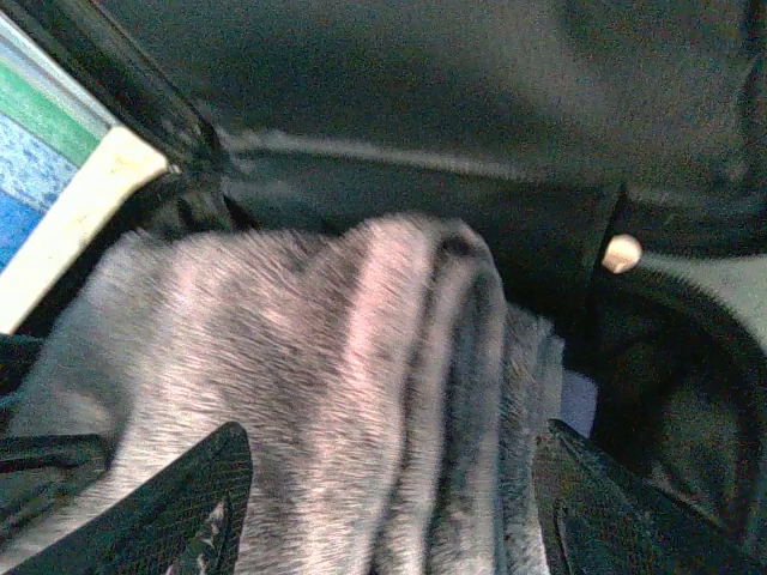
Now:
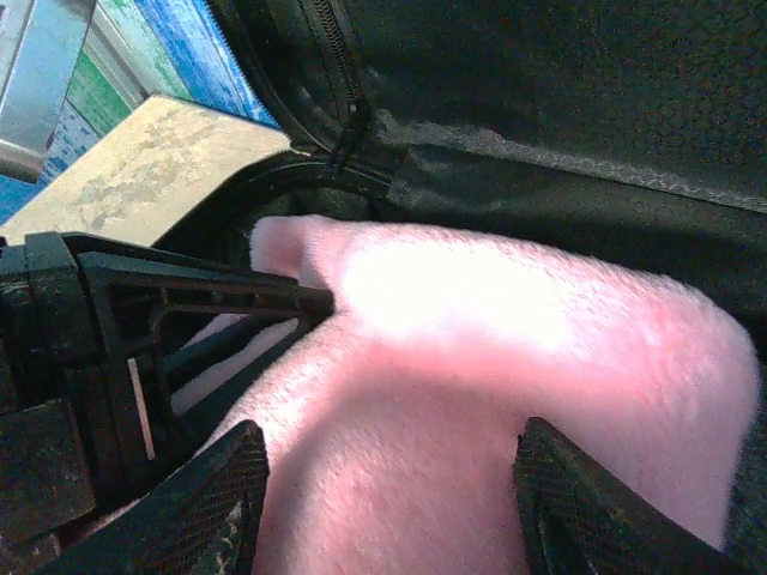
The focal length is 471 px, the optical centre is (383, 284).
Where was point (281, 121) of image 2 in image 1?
[158, 147]
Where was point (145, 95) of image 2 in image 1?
[108, 126]
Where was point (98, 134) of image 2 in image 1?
[77, 166]
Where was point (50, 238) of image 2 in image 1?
out of view
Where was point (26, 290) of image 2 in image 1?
out of view
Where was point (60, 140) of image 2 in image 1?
[49, 178]
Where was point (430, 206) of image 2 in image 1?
[250, 192]
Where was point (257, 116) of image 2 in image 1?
hidden
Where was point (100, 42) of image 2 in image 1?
[62, 91]
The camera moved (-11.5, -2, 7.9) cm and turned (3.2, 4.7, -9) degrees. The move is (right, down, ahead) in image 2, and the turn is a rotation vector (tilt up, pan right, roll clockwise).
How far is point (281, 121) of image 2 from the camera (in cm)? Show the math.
In image 1: (158, 147)
Lens distortion: small
With the camera's turn undone = (158, 147) rotated by (-3.2, -4.7, 9) degrees = (136, 133)
Shift in x = 136 - 281 = -145 px
Pixels from centre = 136 - 383 = -247 px
Depth = (focal length * move right - pixels from centre * move ahead) / shift = (471 * (-11.5) - (-247) * 7.9) / (-145) = (-5416.5 - (-1951.3)) / (-145) = -3465.2 / (-145) = 23.9 cm
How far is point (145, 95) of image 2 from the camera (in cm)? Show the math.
In image 1: (108, 126)
Lens distortion: small
With the camera's turn undone = (108, 126) rotated by (-3.2, -4.7, 9) degrees = (88, 102)
Shift in x = 88 - 145 = -57 px
Pixels from centre = 88 - 383 = -295 px
Depth = (focal length * move right - pixels from centre * move ahead) / shift = (471 * (-11.5) - (-295) * 7.9) / (-57) = (-5416.5 - (-2330.5)) / (-57) = -3086 / (-57) = 54.1 cm
